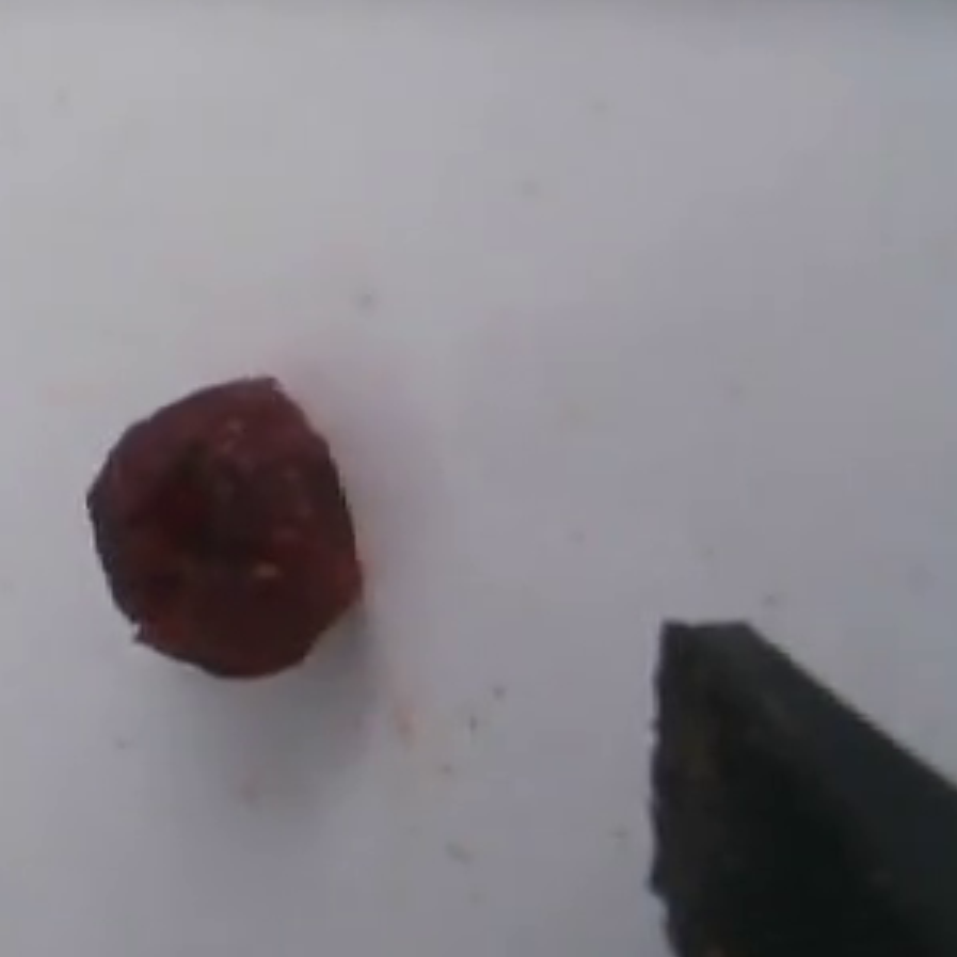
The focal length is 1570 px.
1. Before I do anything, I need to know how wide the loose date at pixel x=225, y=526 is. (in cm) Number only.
2.6
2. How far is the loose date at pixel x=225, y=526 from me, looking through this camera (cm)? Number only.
15.6
